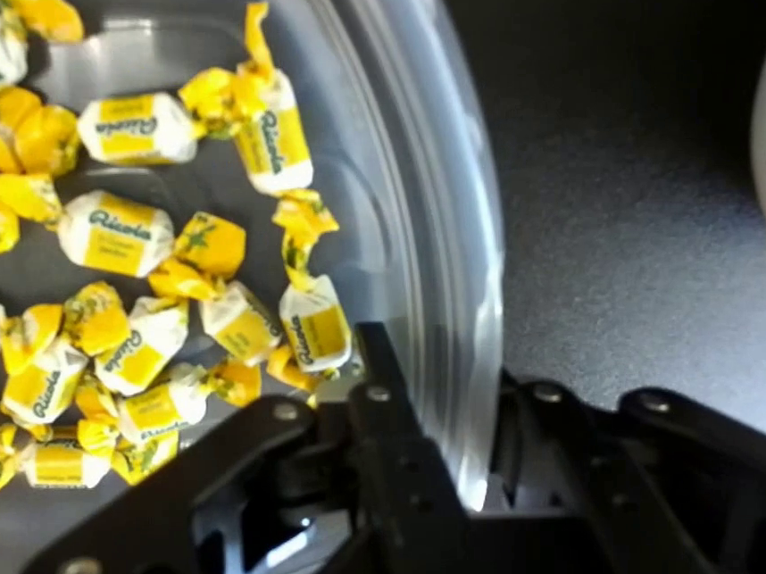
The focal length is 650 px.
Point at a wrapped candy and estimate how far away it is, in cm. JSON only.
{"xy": [118, 230], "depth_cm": 16.8}
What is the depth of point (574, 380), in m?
0.21
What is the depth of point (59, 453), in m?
0.19
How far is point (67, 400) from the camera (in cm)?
18.3
